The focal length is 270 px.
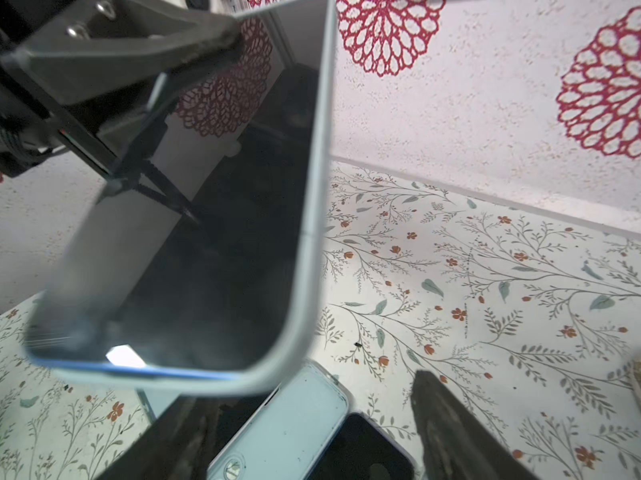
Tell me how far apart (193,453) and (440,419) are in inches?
2.84

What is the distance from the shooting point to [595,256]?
366 mm

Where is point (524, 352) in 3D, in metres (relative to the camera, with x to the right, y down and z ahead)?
(0.222, 0.114, 0.296)

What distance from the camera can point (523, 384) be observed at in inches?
10.87

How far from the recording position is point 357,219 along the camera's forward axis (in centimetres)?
49.9

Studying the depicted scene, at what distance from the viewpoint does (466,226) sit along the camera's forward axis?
1.446ft

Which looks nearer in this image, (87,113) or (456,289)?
(87,113)

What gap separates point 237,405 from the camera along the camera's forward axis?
0.300 m

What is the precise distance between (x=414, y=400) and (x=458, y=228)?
0.399 meters

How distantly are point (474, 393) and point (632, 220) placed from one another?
37.0 centimetres

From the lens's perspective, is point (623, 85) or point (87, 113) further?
point (623, 85)

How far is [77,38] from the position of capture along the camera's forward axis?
105mm

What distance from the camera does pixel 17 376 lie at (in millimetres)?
380

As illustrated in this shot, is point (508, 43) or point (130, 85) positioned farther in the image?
point (508, 43)

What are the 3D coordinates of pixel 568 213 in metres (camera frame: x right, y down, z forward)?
(0.392, -0.040, 0.428)

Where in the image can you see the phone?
[227, 270]

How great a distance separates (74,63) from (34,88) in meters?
0.029

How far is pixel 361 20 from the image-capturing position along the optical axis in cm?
50.4
